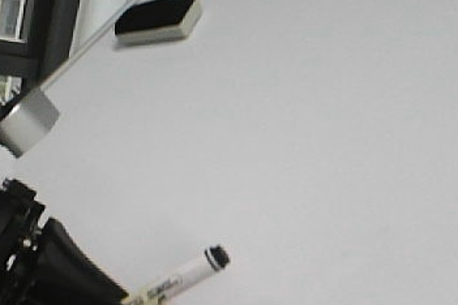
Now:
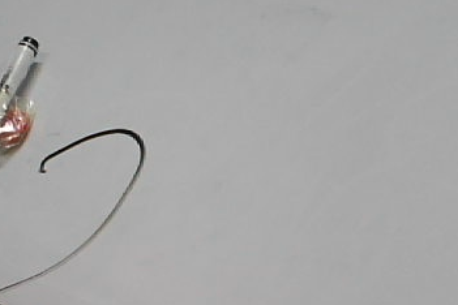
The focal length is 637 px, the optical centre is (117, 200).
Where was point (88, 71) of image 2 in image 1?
out of view
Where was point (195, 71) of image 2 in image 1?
out of view
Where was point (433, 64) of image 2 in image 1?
out of view
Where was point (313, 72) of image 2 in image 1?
out of view
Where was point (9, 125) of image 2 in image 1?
out of view
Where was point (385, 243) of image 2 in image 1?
out of view
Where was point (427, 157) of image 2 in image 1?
out of view
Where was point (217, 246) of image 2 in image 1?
out of view
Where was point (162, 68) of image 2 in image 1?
out of view
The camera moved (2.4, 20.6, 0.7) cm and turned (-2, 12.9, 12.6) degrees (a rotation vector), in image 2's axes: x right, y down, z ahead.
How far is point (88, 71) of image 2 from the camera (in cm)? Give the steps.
In image 1: out of view, so can't triangulate
Estimated depth ≈ 45.5 cm
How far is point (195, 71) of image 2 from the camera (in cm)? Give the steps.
In image 1: out of view, so can't triangulate
Estimated depth ≈ 40.6 cm
